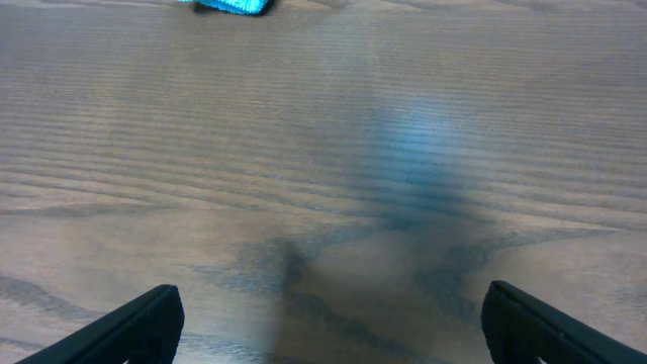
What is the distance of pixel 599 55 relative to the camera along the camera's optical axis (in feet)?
0.76

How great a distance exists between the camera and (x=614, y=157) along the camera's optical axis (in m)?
0.20

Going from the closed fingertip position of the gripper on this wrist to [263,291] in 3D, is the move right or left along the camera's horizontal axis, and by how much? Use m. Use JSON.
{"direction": "left", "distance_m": 0.033}

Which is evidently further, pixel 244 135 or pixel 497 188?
pixel 244 135

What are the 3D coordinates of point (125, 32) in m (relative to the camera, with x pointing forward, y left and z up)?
(0.272, 0.168, 0.125)

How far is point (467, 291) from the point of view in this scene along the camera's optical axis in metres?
0.17

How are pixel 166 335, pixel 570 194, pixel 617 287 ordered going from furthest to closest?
pixel 570 194, pixel 617 287, pixel 166 335

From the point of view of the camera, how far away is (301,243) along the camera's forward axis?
18.5cm

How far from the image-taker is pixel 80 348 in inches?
2.43

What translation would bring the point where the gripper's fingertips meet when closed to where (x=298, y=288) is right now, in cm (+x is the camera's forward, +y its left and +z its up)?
(7.9, 1.4, -2.3)

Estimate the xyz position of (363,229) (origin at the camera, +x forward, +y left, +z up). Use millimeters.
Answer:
(186, -21, -26)

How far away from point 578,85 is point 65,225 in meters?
0.34

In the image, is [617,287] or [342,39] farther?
[342,39]

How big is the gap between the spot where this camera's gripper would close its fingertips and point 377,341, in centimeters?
8.3

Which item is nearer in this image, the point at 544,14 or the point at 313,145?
the point at 313,145

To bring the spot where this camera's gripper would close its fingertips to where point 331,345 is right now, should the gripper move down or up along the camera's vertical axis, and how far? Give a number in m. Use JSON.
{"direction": "down", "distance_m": 0.046}

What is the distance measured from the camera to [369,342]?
161 millimetres

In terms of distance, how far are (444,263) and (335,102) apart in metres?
0.12

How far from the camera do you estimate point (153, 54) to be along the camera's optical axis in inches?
10.18

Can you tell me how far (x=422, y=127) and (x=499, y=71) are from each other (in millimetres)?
77

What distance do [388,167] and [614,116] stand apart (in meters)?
0.15

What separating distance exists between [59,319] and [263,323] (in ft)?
0.36

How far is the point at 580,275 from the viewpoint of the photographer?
0.553 feet

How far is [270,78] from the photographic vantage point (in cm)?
24.0

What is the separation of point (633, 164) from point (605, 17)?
0.430 ft

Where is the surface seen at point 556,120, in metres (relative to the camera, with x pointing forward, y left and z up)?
(0.211, -0.149, 0.040)

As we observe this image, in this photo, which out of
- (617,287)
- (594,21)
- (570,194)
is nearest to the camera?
(617,287)
